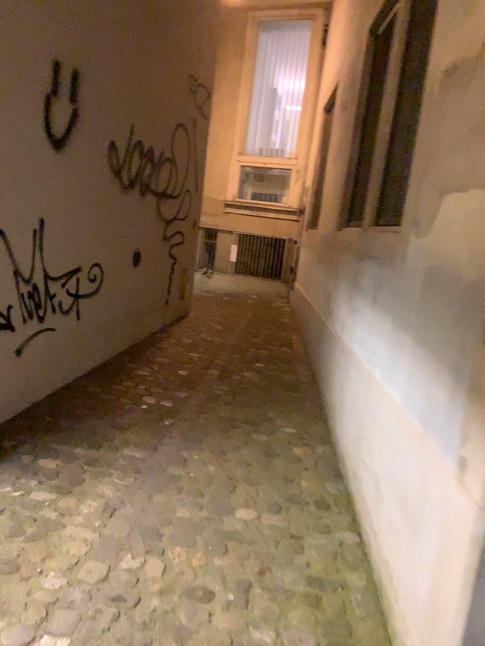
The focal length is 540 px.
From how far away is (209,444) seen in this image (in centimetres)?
268

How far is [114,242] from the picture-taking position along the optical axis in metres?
3.42

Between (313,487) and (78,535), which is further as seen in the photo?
(313,487)

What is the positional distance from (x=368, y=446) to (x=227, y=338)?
8.08 feet

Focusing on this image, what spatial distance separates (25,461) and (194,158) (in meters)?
3.05

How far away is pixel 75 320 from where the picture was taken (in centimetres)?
312

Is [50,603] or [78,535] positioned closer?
[50,603]

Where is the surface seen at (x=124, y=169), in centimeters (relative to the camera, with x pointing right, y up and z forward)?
(-74, 93, 338)

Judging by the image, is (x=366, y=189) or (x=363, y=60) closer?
(x=366, y=189)

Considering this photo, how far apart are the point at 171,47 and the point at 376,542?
3.42 metres

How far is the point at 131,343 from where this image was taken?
3.96 meters

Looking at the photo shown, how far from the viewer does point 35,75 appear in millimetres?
2414

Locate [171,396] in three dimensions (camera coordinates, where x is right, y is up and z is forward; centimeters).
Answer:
(-42, -48, 321)

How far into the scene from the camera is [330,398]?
3.21 m

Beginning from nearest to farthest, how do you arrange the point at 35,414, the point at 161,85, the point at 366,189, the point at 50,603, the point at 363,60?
1. the point at 50,603
2. the point at 35,414
3. the point at 366,189
4. the point at 161,85
5. the point at 363,60

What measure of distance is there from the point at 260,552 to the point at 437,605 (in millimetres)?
744

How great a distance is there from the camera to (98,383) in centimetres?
323

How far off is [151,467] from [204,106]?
3.32m

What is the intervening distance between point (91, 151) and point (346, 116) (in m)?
2.28

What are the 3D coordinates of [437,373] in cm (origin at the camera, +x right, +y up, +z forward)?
(58, -17, 158)

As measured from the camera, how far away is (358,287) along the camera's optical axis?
287cm

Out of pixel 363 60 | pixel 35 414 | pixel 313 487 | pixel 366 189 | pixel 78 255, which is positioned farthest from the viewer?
pixel 363 60

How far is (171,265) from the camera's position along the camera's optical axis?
4.59 m
